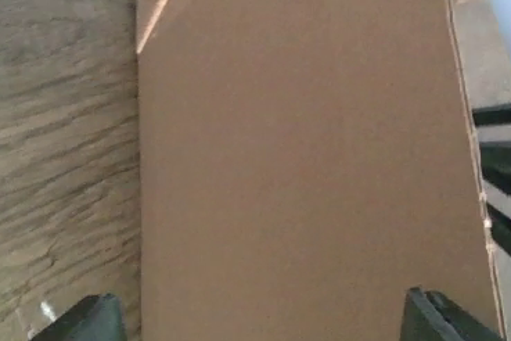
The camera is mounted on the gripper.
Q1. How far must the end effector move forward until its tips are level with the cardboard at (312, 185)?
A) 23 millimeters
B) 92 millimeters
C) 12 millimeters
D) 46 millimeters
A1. D

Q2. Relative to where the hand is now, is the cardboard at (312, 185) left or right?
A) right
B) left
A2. A

